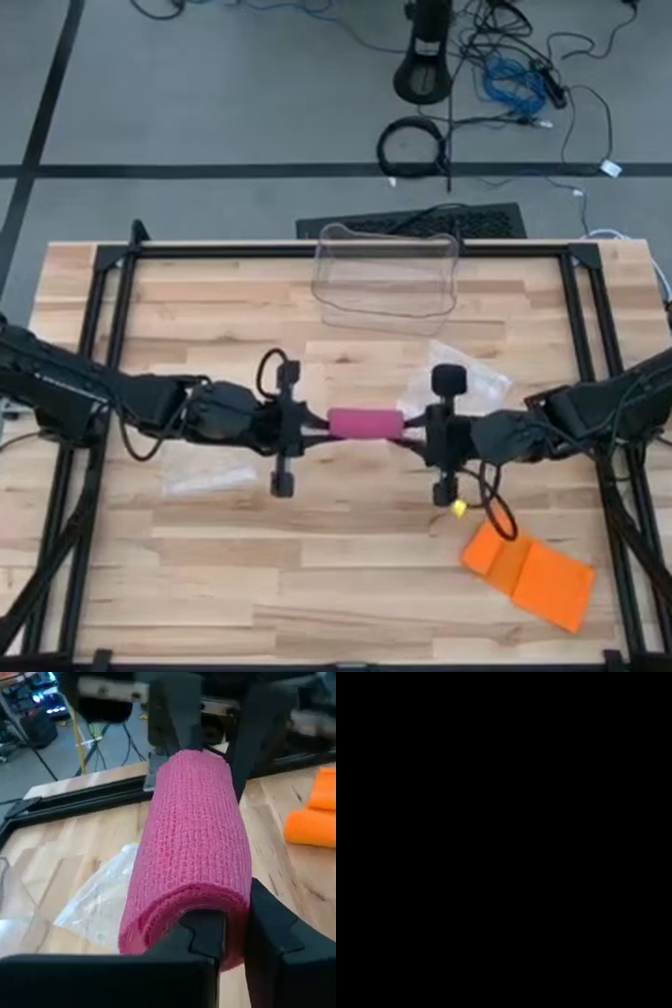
Before approaching the crumpled plastic wrapper at (99, 896), the arm must first move 154 mm to the left and 156 mm down.
Projected onto the approach axis, the distance from the fingertips to the crumpled plastic wrapper at (99, 896) comes to 269 mm.
